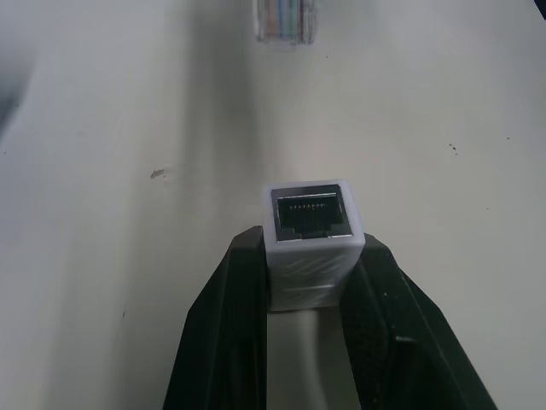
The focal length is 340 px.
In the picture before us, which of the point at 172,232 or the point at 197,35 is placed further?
the point at 197,35

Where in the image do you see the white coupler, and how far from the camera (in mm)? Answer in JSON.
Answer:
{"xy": [311, 225], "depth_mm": 74}

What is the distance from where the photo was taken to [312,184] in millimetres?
80

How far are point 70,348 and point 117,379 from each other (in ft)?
0.05

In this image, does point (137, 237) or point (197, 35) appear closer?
point (137, 237)

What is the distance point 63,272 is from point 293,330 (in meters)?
0.07

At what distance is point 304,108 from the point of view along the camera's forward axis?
0.14 metres

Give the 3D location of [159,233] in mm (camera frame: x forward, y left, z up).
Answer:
(107, 36, -9)

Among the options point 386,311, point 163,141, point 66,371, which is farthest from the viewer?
point 163,141

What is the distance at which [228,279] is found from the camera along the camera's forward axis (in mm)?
70

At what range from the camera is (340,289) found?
8.4 centimetres

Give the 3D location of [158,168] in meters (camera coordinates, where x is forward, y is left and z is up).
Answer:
(0.120, 0.041, 0.013)

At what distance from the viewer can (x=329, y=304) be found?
0.09m

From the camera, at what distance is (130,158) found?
0.12 meters

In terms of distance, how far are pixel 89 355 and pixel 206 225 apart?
48 mm

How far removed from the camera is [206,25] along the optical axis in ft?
0.52

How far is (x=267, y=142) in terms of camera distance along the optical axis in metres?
0.13

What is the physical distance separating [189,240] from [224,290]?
0.04 metres
